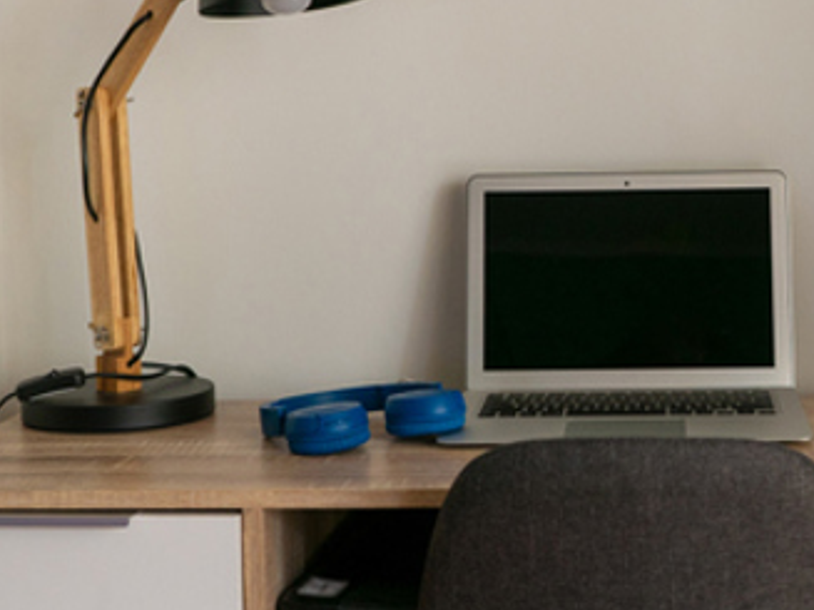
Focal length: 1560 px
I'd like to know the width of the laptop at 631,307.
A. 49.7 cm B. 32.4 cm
B.
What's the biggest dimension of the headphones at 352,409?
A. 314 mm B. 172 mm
B.
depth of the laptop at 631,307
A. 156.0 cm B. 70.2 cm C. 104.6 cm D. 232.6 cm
A.
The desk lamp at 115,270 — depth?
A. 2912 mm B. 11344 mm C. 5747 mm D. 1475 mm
D.
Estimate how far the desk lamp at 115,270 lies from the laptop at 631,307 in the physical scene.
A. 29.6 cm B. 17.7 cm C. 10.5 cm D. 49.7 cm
D.
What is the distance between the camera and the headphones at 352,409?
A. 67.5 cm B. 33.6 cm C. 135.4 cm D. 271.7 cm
C.
